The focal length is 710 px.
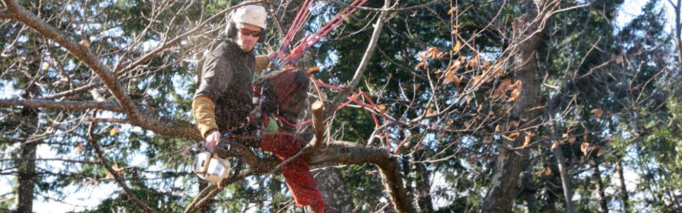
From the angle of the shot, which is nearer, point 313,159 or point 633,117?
point 313,159

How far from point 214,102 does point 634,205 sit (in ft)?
29.2

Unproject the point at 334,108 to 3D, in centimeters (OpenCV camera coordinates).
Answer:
(-4, 1, 418)

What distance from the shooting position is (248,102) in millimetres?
4510

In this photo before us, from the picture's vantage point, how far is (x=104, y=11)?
8.51 m

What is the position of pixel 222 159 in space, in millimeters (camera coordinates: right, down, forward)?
(-650, 293, 3906)

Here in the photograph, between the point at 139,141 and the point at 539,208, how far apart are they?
983cm

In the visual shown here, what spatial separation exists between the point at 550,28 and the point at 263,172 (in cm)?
779

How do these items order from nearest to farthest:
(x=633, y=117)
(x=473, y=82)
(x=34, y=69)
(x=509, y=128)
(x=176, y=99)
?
1. (x=473, y=82)
2. (x=509, y=128)
3. (x=34, y=69)
4. (x=176, y=99)
5. (x=633, y=117)

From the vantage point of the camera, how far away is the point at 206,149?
384 centimetres

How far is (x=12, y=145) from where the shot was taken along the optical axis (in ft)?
31.3

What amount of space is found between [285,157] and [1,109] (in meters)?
6.14

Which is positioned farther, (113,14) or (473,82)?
(113,14)

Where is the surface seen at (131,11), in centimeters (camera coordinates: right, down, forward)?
(-272, -124, 922)

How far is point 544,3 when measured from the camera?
23.6ft

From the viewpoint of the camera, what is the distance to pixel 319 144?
4060 millimetres

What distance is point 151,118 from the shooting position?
3864mm

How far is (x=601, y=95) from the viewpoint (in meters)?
15.4

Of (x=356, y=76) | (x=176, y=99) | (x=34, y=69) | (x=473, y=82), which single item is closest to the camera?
(x=356, y=76)

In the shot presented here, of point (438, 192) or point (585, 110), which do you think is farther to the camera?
point (585, 110)

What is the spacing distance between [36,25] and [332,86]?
7.51 ft

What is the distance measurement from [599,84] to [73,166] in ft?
36.2

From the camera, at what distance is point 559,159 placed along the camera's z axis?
11790 mm
